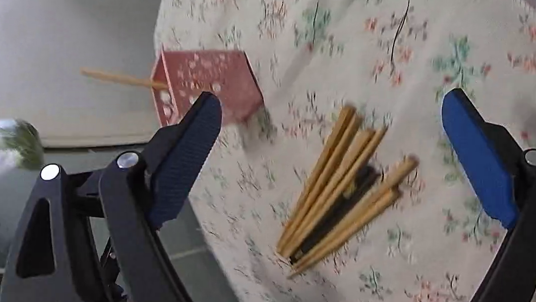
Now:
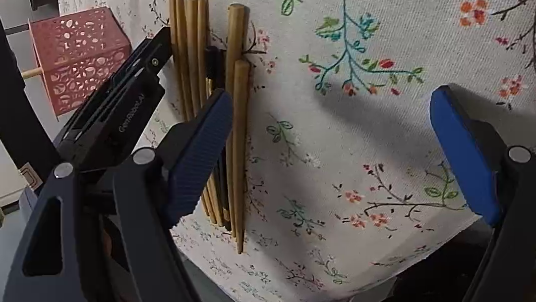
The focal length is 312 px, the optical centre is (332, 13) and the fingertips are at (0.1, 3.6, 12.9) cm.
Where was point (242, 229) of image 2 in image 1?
[306, 268]
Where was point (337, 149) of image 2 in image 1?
[434, 260]
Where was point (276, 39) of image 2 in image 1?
[431, 190]
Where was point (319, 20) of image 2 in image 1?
[469, 197]
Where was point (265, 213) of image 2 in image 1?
[342, 269]
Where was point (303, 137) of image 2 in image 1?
[414, 246]
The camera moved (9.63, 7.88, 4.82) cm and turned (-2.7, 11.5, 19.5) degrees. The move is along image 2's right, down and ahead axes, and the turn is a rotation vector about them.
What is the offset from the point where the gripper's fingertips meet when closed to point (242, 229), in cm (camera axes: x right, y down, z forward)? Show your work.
Match in image 1: (306, 268)
Lens distortion: too large to triangulate
Estimated depth ≈ 22.6 cm
Right of the camera ≈ -8.3 cm
Down from the camera ≈ 19.8 cm
From the fingertips = (right, down, depth) − fingertips = (-8.3, 19.8, 22.6) − (0.1, 3.6, 12.9) = (-8.4, 16.2, 9.7) cm
Between the fingers? no
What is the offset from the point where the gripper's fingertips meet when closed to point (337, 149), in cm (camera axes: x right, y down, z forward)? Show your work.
Match in image 1: (434, 260)
Lens distortion: too large to triangulate
Estimated depth ≈ 14.9 cm
Right of the camera ≈ 0.3 cm
Down from the camera ≈ 7.0 cm
From the fingertips = (right, down, depth) − fingertips = (0.3, 7.0, 14.9) − (0.1, 3.6, 12.9) = (0.2, 3.4, 2.0) cm
Between the fingers? no
